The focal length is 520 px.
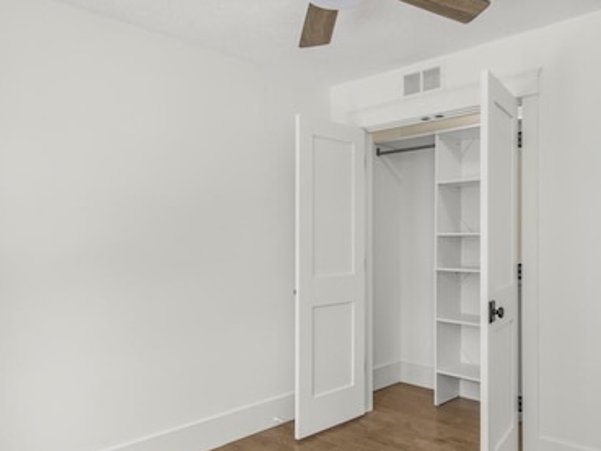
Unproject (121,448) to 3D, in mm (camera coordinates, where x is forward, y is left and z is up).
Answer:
(2946, 960, -1225)

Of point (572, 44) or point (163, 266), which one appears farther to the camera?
point (163, 266)

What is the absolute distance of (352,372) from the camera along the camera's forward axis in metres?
3.67

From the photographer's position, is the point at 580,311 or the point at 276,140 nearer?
the point at 580,311

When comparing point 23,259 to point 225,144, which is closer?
point 23,259

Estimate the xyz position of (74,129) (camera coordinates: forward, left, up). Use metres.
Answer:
(2.93, 1.13, 0.48)

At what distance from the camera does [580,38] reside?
2.66 metres

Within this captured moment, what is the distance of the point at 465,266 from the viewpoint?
4.11m

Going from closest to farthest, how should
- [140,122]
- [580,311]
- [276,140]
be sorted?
[580,311], [140,122], [276,140]

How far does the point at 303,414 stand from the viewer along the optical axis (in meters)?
3.34

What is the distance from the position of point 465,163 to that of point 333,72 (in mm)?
1242

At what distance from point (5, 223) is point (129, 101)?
91 centimetres

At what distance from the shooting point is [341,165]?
3685mm

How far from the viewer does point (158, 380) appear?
314 centimetres

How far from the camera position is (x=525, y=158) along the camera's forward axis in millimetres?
2846

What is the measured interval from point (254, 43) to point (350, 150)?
0.95 metres

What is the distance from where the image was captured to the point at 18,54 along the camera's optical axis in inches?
110

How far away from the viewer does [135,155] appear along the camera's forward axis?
10.3 feet

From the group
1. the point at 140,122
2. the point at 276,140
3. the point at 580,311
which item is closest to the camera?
the point at 580,311

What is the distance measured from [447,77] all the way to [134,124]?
1898 millimetres

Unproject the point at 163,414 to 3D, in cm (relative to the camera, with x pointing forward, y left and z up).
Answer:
(314, 79, -112)

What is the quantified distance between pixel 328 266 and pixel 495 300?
139 cm

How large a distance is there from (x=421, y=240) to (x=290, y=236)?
131cm
